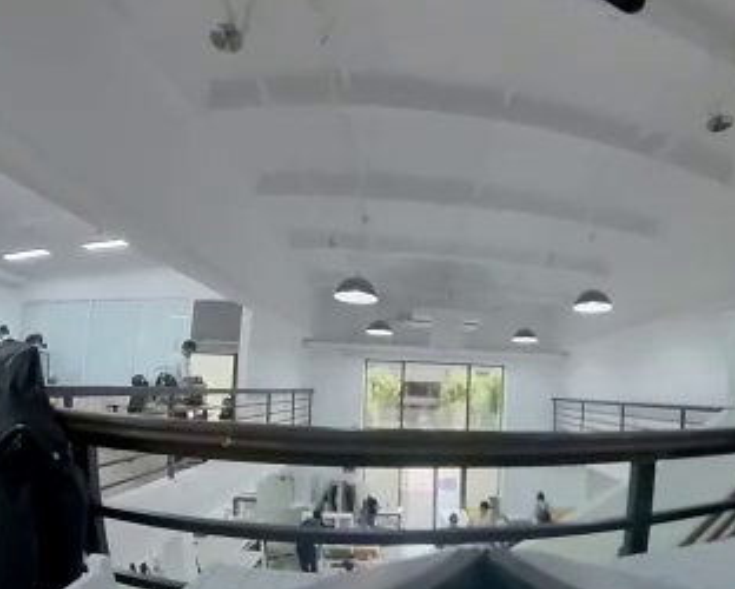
- Along the optical axis, what's the offset from the railing at 420,444 to the surface at 547,53? Give it in m. No need to be exact. Reply in plain English.
- Estimated 1.7 m.
- Quick one: depth of the surface at 338,326? Give it in m. No need to be exact. Reply in plain English.
- About 6.3 m from the camera.
- Tell me the distance between the railing at 420,444 and the surface at 418,498. Give it in m. No need to be exact. Reply in plain English.
- Roughly 5.6 m.
